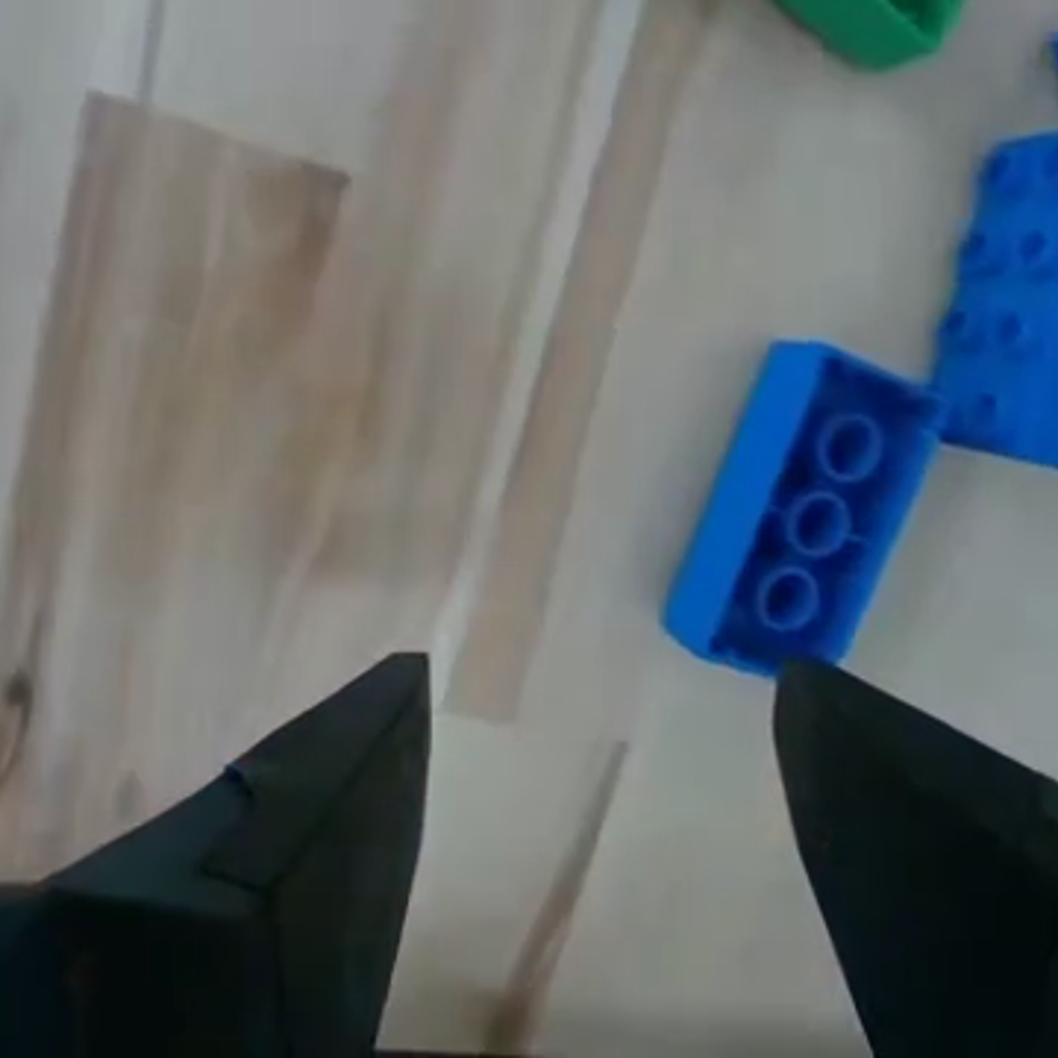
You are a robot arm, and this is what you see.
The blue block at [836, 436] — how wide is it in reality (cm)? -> 3.8 cm
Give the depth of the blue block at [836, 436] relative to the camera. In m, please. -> 0.192 m
